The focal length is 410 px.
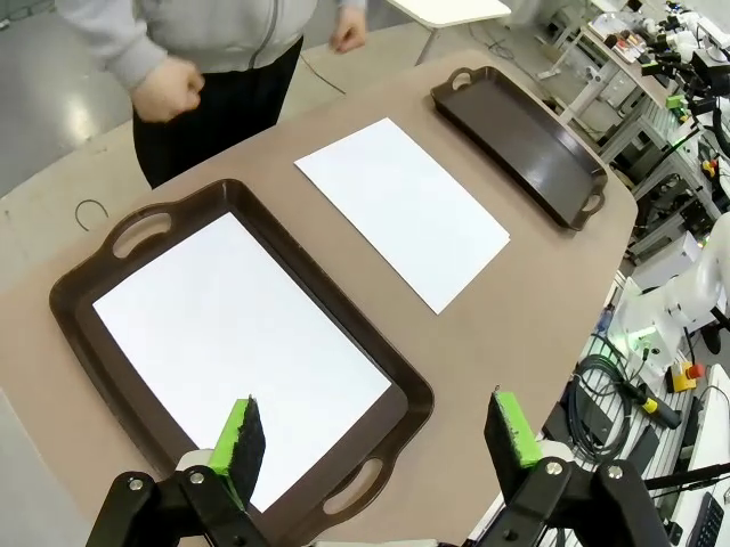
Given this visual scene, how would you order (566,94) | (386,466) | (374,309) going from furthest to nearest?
(566,94) → (374,309) → (386,466)

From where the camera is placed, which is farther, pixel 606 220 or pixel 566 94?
pixel 566 94

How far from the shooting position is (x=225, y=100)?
0.70 meters

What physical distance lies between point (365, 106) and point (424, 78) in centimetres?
20.0

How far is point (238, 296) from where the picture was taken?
1.526 ft

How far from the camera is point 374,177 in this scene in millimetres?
617

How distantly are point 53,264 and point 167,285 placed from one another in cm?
16.0

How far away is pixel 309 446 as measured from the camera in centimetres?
41.4

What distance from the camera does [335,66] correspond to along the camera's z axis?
218.1 cm

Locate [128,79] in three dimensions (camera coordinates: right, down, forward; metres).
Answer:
(-0.292, -0.243, 0.416)

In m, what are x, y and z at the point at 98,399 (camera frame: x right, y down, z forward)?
(-0.286, 0.137, 0.368)

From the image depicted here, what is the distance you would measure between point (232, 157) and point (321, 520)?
18.96 inches

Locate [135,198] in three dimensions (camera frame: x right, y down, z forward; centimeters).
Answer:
(-89.1, -29.3, 143.0)

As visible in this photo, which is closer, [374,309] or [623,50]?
[374,309]

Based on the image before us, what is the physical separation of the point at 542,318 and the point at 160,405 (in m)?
0.55

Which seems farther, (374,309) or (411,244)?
(411,244)

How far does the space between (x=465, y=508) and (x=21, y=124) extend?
7.388 feet

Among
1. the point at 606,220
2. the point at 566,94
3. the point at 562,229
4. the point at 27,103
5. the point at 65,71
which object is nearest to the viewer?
the point at 562,229

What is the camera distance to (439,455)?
45.6 centimetres

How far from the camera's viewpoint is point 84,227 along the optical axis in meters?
1.31

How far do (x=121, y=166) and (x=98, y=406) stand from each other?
4.735 feet

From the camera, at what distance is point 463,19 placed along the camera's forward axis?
41.89 inches

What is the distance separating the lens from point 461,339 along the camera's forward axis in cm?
53.8
